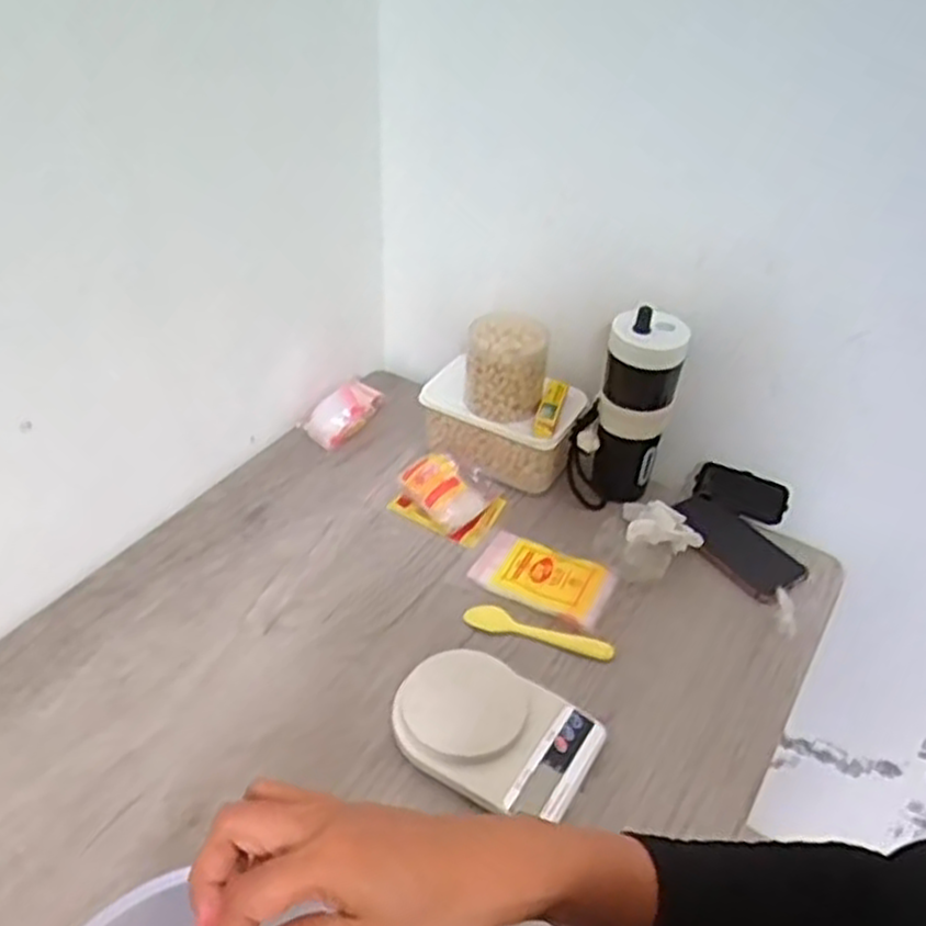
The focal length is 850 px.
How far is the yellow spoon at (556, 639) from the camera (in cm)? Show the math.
Edge pixels: (464, 612), (614, 651)
Actual size across the view ≈ 16.3 cm
Size in pixels = √((614 − 464)² + (651 − 612)²) = 155 px
Distance = focal length × actual size ÷ size in pixels = 850 × 16.3 ÷ 155 = 89.4 cm
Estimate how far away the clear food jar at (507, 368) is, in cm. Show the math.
Edge pixels: (507, 313), (507, 423)
Actual size across the view ≈ 13.3 cm
Size in pixels = 423 − 313 = 110 px
Distance = focal length × actual size ÷ size in pixels = 850 × 13.3 ÷ 110 = 102.8 cm
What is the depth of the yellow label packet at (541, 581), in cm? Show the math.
Edge pixels: (480, 554), (606, 603)
Actual size across the view ≈ 15.0 cm
Size in pixels = √((606 − 480)² + (603 − 554)²) = 135 px
Distance = focal length × actual size ÷ size in pixels = 850 × 15.0 ÷ 135 = 94.4 cm
